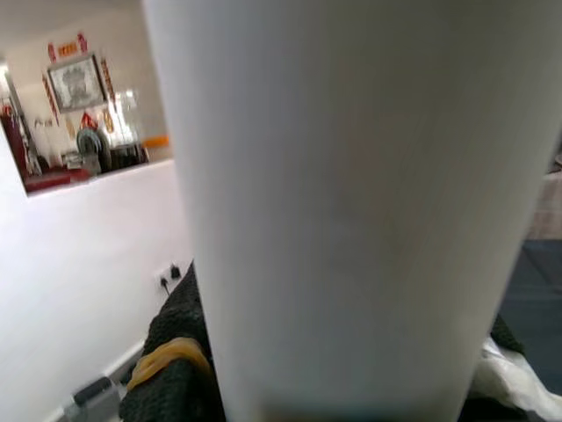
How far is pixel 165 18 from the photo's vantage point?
48 millimetres

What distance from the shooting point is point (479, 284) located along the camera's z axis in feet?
0.186

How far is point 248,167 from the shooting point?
1.91 inches

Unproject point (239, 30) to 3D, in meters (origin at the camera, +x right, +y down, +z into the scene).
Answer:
(-0.005, -0.020, 0.042)

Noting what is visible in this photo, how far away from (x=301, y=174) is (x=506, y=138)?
0.027 metres

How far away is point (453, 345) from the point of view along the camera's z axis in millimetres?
61

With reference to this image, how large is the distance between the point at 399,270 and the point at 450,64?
0.028m

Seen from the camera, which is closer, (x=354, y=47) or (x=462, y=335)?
(x=354, y=47)

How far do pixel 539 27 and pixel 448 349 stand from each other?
0.049 m

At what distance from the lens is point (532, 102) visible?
0.044m

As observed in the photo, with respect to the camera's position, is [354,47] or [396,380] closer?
[354,47]

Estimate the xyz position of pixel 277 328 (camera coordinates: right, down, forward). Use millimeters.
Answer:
(0, 20, 58)

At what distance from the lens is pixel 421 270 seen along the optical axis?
5.2cm

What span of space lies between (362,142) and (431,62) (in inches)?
0.46

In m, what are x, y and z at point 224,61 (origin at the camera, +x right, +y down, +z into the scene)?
(-0.007, -0.018, 0.044)

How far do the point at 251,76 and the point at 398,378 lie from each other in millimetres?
54

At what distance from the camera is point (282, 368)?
61 millimetres

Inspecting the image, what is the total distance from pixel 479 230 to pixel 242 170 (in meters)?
0.035

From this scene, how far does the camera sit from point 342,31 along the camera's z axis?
0.127ft

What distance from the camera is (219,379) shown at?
0.067m
